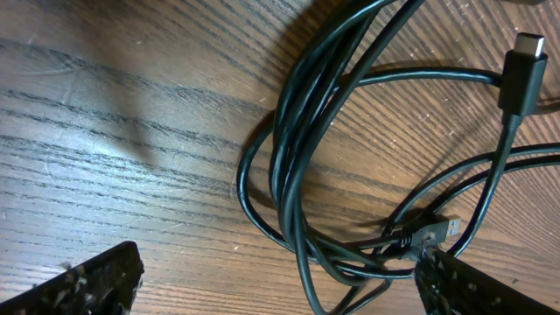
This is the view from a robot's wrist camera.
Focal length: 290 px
If the picture were flipped upside down, would the small silver-tipped plug at <441, 229> be below the black plug at <522, 74>? Format: JSON
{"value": "no"}

Which side, right or left, should the arm veer to avoid clipping the black plug at <522, 74>? Format: JSON
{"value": "left"}

